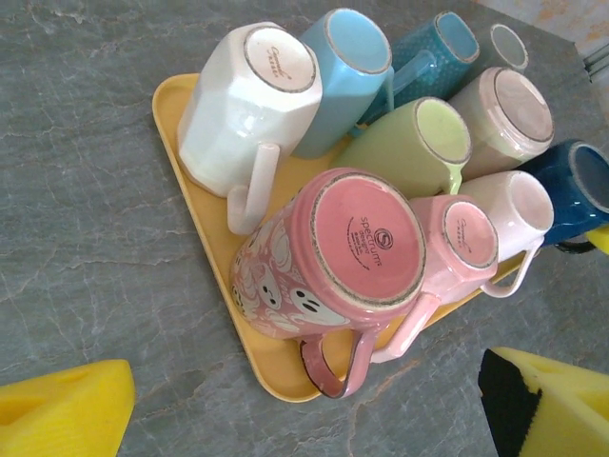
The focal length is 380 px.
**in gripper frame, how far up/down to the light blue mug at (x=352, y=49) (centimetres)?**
up: 7.1

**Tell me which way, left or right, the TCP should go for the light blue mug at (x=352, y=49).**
right

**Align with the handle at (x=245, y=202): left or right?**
left

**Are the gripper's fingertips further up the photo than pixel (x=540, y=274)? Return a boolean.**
false

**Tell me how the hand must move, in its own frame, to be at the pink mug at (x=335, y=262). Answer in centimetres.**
right: 1.5, down: 2.2 and forward: 8.8

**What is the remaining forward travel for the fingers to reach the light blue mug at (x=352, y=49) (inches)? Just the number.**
8.6

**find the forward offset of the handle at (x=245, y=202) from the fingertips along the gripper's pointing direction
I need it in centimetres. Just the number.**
16.9

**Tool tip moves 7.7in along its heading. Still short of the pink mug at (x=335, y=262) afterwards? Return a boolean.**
false

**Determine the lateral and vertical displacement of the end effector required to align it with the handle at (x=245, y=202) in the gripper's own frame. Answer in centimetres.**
left: 4.1 and down: 2.3

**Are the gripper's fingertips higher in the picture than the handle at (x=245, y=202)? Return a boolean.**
false

